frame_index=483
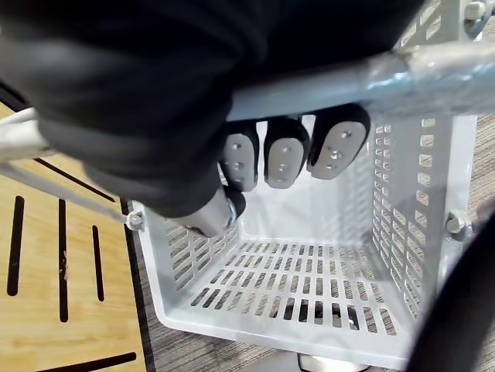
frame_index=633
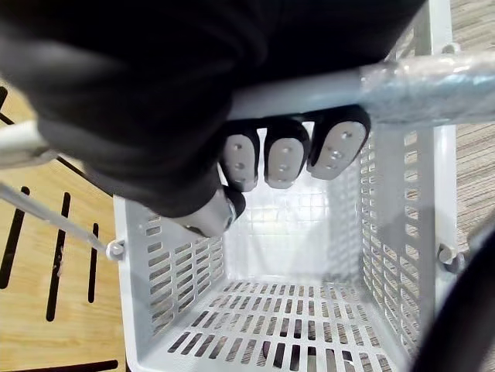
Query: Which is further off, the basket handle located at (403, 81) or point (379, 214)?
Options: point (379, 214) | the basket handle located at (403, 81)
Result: point (379, 214)
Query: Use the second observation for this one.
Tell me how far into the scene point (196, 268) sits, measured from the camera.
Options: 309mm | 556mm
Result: 309mm
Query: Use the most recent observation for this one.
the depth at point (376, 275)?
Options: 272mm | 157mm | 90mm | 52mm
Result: 272mm
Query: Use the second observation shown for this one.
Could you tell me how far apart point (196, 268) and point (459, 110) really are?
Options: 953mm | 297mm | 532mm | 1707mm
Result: 297mm
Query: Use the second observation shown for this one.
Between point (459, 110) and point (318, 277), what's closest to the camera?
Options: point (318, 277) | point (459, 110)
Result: point (459, 110)
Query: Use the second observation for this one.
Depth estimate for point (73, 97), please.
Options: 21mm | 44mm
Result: 44mm
